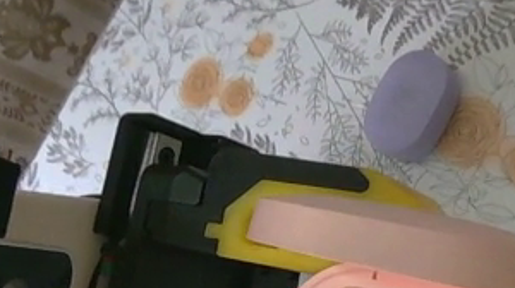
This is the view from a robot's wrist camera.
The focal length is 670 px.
the purple egg-shaped pebble width, estimated (metres) = 0.04
